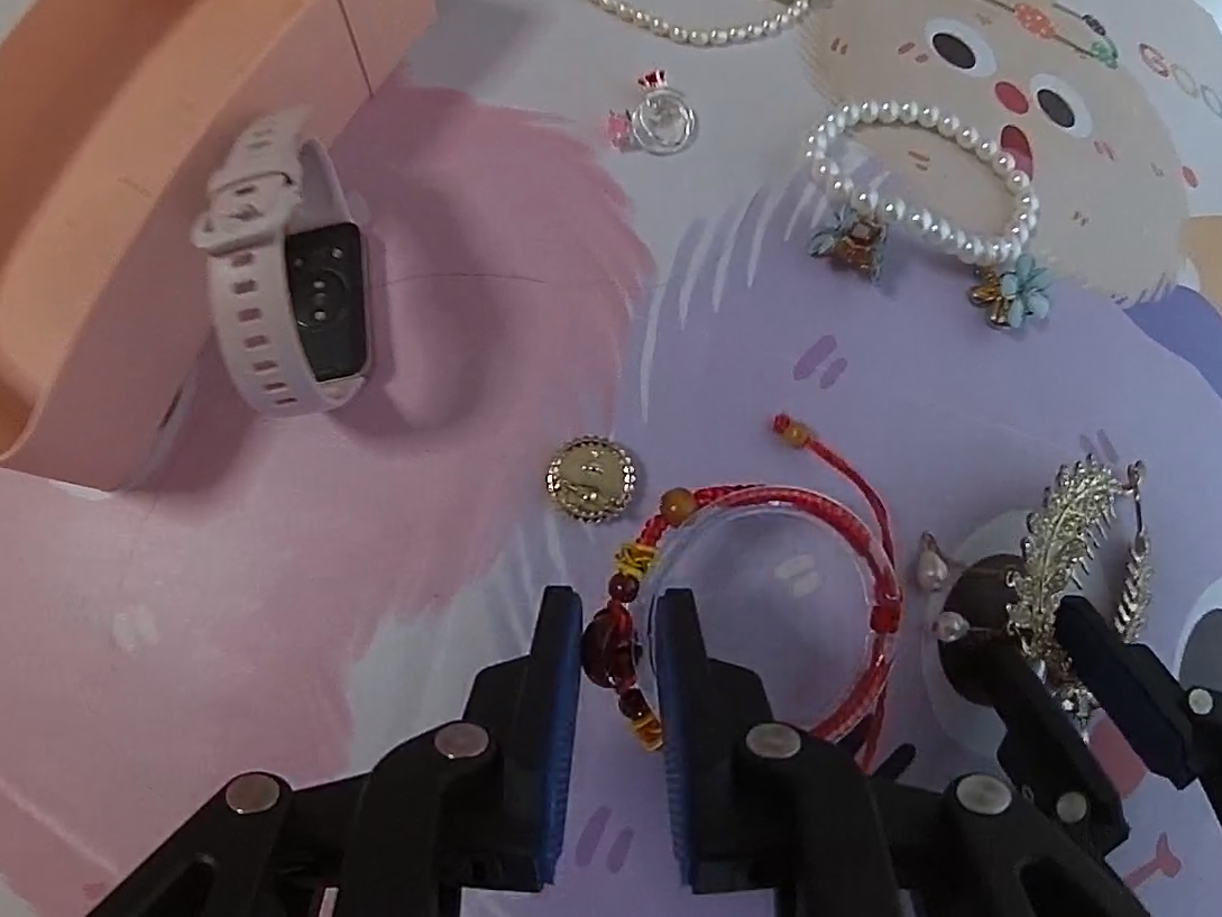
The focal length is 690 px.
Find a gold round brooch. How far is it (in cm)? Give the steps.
Position in the image: (588, 480)
Edge pixels: (550, 462), (634, 496)
Span in the image = sqrt((634 - 550)^2 + (496 - 462)^2) = 91 px
Real span: about 2.1 cm
Depth = focal length * real span / span in the image = 690 * 2.1 / 91 = 15.9 cm
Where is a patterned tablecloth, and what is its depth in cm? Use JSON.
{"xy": [190, 644], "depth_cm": 14.3}
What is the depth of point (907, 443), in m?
0.167
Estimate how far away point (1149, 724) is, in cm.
10.4
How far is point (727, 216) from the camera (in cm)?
17.8
